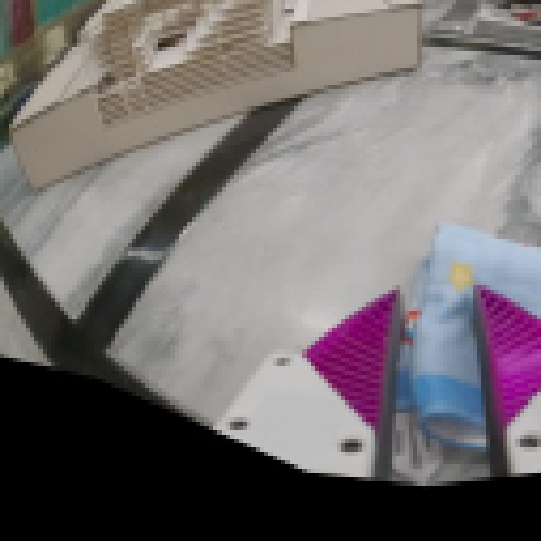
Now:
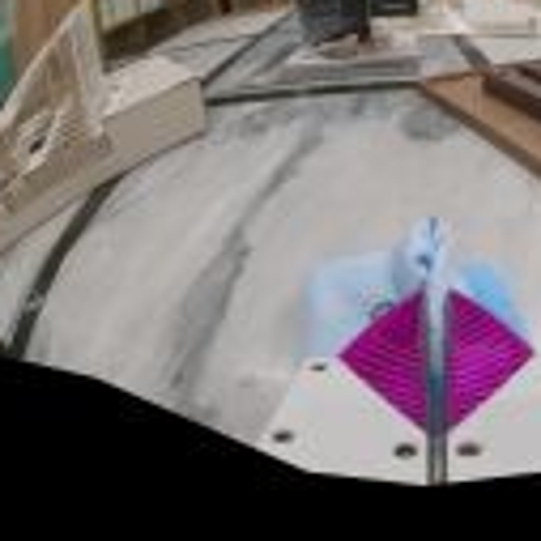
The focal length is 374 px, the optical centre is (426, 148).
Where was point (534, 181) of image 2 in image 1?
out of view
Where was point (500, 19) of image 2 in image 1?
out of view
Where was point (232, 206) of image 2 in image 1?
[496, 166]
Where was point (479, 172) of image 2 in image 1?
out of view
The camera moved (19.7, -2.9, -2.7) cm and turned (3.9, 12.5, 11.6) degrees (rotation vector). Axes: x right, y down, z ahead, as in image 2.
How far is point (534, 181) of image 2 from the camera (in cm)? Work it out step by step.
Match in image 1: out of view, so can't triangulate
Estimated depth ≈ 38.1 cm
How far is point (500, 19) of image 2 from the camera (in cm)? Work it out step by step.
Match in image 1: out of view, so can't triangulate
Estimated depth ≈ 107.6 cm
